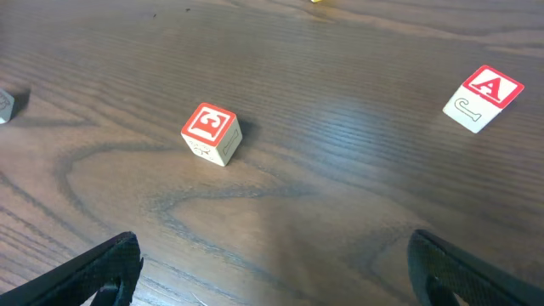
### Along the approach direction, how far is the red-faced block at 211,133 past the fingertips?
10.4 centimeters

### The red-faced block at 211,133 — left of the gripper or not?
yes

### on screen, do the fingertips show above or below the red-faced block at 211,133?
below

